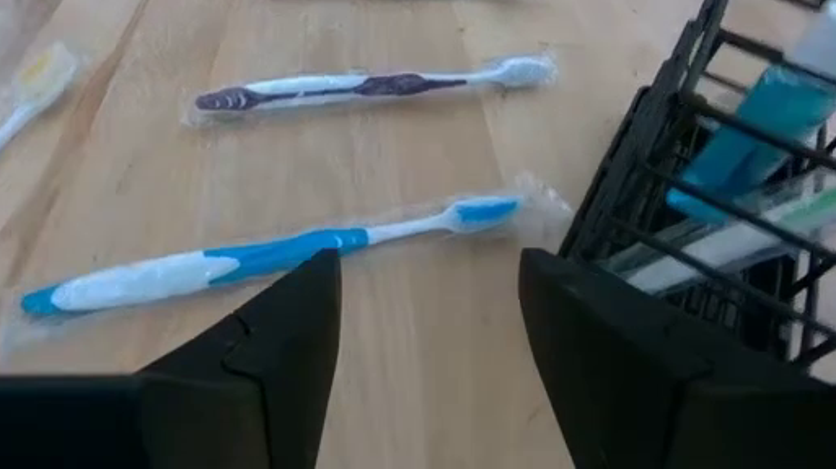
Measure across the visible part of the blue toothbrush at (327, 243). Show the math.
Actual size ≈ 18.6 cm
Endpoints: (22, 307), (520, 204)
Apparent size = √((520 − 22)² + (307 − 204)²) = 509 px
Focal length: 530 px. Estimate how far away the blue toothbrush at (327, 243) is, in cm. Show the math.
Distance = focal length × actual size ÷ apparent size = 530 × 18.6 ÷ 509 = 19.4 cm
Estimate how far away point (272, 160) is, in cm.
23.7
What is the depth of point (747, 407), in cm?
4.9
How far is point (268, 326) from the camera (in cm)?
7.0
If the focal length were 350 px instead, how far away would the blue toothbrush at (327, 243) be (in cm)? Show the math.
Distance = focal length × actual size ÷ apparent size = 350 × 18.6 ÷ 509 = 12.8 cm
